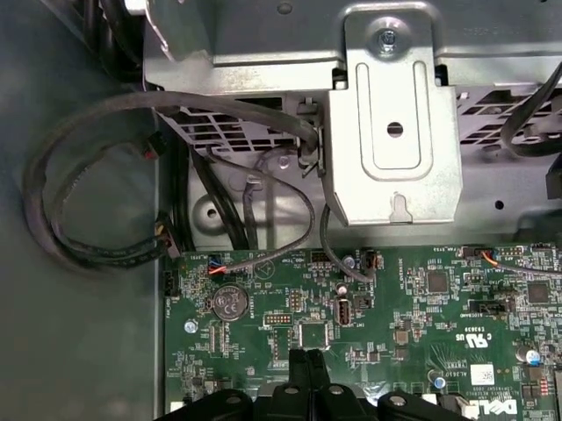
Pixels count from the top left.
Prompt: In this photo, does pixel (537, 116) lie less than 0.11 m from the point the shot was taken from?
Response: No.

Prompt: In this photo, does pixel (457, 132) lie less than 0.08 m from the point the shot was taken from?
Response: No.

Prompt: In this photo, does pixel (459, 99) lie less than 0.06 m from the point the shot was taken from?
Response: No.

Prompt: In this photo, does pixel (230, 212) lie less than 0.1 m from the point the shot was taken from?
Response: No.

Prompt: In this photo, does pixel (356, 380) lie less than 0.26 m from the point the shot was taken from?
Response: Yes.

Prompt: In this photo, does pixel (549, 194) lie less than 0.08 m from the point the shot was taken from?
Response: No.

